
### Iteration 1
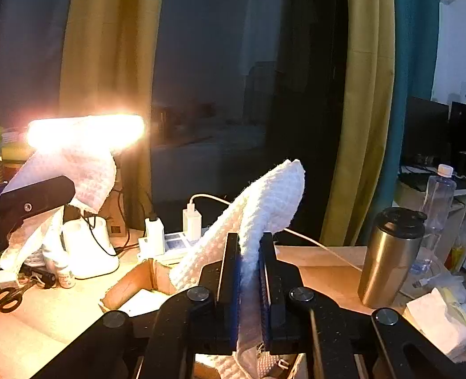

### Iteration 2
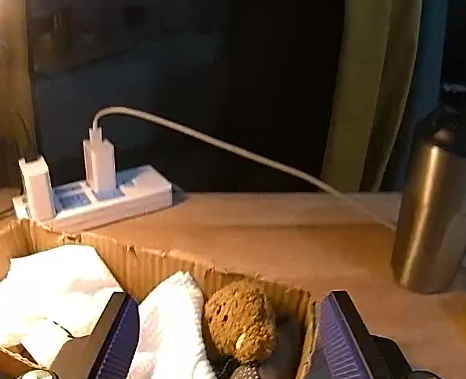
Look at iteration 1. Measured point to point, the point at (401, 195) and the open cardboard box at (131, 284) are 113.6 cm apart.
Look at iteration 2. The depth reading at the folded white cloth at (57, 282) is 29.0 cm.
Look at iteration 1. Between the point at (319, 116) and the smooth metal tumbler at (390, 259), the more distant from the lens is the point at (319, 116).
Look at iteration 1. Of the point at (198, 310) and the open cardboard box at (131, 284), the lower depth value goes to the point at (198, 310).
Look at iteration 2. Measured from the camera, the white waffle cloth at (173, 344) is 25.9 cm away.
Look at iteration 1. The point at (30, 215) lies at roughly 12.9 cm from the camera.
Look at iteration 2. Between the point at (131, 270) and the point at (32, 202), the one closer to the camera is the point at (131, 270).
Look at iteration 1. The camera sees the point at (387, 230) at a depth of 35.4 cm.
